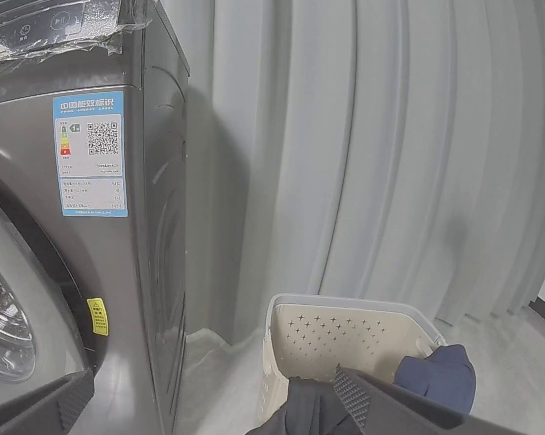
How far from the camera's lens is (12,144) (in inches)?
6.20

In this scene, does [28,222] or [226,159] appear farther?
[226,159]

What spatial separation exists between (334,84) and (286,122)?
16.9 cm

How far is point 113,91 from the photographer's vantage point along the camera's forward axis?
172 millimetres

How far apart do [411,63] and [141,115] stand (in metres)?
0.91

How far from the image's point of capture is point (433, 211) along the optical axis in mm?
824

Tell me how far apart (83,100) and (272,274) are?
753 millimetres

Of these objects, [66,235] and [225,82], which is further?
[225,82]

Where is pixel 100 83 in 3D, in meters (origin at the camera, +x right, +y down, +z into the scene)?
(-0.132, -0.115, 0.167)

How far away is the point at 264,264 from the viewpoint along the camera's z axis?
0.81 metres

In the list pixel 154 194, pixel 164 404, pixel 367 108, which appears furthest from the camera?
pixel 367 108

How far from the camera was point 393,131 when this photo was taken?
71.6cm

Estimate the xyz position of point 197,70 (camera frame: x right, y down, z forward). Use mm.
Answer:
(-174, -383, 597)

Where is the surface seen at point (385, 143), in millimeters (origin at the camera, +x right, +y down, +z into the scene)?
(331, -215, 736)

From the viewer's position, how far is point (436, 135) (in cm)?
77.8

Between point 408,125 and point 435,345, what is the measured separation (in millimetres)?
655

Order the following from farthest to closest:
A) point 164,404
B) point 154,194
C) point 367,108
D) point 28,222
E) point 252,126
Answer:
point 367,108 → point 252,126 → point 164,404 → point 154,194 → point 28,222

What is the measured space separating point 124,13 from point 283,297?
0.57 meters

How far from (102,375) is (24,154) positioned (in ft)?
0.97

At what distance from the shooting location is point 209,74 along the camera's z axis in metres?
0.64

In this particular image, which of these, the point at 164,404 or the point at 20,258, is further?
the point at 164,404

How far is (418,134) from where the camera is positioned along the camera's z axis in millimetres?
802

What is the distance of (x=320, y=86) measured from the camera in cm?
68.1
